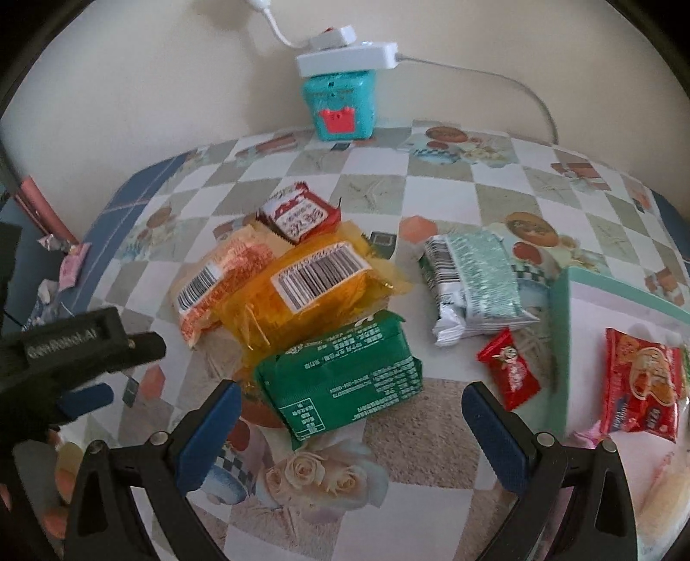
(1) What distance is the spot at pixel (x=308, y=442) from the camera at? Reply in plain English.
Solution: Maybe 13.3 cm.
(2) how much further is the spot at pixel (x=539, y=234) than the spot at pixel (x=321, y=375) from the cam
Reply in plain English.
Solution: The gap is 6.0 cm.
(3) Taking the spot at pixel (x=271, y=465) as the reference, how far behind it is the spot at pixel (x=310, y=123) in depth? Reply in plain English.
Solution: 20.1 cm farther.
